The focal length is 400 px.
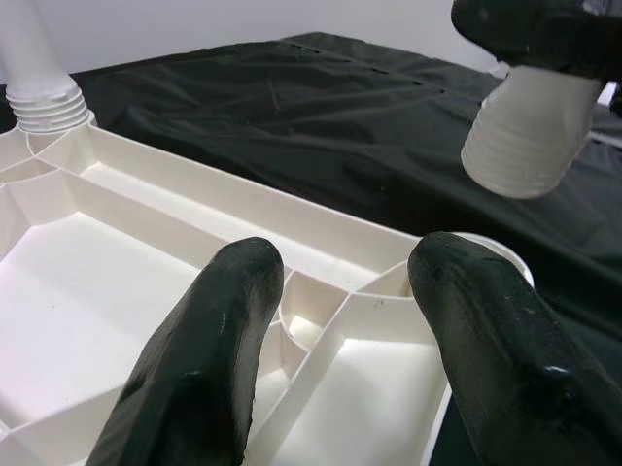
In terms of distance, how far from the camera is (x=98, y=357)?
6.94 inches

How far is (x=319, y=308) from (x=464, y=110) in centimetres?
33.8

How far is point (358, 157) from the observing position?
324 mm

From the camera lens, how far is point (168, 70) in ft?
1.590

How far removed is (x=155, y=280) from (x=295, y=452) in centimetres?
12.5

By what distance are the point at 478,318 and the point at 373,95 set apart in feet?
1.410

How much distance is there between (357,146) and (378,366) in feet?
0.710

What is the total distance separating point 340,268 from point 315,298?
0.049 metres

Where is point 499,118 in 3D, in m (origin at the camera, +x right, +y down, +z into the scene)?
(0.083, -0.053, 0.182)

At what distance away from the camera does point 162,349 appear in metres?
0.061

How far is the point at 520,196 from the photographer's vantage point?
20.2 cm

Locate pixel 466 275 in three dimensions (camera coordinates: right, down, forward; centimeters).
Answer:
(2.7, 0.8, 7.3)

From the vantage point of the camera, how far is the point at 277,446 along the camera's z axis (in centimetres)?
14.4

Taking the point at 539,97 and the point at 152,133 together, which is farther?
the point at 152,133

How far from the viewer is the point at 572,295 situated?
0.220 meters

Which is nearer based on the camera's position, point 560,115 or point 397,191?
point 560,115

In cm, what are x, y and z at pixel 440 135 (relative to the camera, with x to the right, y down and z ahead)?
(11.5, -9.3, 37.5)

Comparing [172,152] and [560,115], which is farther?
[172,152]

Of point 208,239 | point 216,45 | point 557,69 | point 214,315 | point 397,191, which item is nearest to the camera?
point 214,315

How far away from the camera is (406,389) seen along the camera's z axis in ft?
0.542

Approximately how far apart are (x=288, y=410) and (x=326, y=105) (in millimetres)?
343

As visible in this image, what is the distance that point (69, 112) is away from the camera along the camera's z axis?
284 mm

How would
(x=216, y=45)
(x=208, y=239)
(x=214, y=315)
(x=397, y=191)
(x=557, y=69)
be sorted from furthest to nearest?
1. (x=216, y=45)
2. (x=397, y=191)
3. (x=208, y=239)
4. (x=557, y=69)
5. (x=214, y=315)
